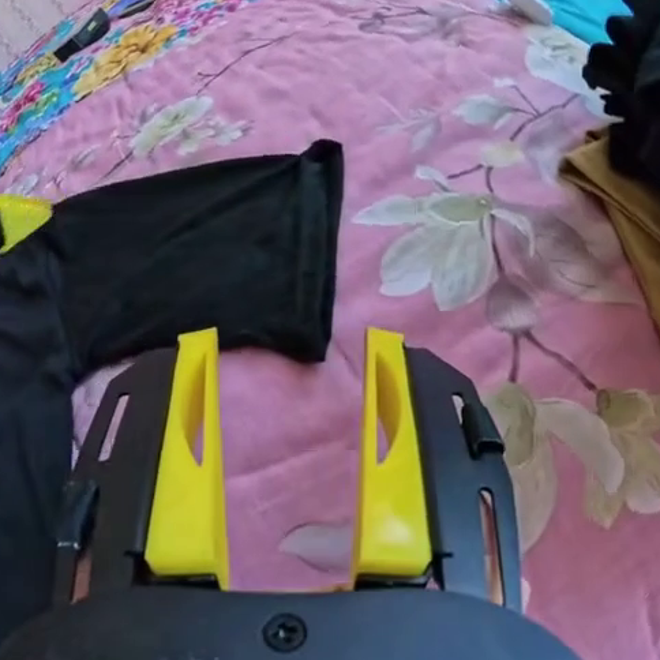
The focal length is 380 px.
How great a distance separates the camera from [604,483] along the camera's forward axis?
14.8 cm

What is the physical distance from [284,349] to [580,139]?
0.851 feet

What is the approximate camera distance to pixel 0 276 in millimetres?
320

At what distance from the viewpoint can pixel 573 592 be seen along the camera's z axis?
0.442 ft

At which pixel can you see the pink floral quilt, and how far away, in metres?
[447, 113], 0.264 metres

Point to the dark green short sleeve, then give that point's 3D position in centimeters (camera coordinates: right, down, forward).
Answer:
(79, 308), at (-20.0, -1.8, 26.4)

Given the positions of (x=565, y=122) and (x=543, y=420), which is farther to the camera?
(x=565, y=122)

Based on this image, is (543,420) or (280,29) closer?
(543,420)

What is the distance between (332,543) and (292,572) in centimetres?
2.5

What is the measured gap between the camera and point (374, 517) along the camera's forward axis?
66 mm

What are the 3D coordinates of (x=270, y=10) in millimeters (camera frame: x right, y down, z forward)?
(-71, -453, 427)

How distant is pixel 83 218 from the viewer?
0.994 feet

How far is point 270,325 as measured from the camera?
0.718 ft

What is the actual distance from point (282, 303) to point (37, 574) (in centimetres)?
26.0

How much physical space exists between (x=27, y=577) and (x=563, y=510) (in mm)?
340

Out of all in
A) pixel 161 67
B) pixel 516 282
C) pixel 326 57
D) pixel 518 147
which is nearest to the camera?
pixel 516 282

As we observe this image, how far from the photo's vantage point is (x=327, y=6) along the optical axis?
0.39m

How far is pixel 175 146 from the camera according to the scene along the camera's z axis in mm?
322

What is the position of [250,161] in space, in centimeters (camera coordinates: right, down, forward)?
(-6.1, -13.4, 28.3)
